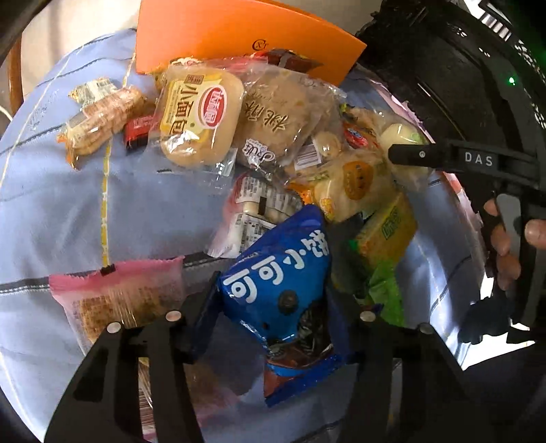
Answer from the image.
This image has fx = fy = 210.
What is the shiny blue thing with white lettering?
a snack packet
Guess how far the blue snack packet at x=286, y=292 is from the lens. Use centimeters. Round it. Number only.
9
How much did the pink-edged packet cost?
I can't tell its price from the photo.
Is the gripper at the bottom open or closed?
Open
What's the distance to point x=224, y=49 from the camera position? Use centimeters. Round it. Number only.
19
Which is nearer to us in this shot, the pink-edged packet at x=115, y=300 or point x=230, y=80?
pink-edged packet at x=115, y=300
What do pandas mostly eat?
Pandas mostly eat bamboo.
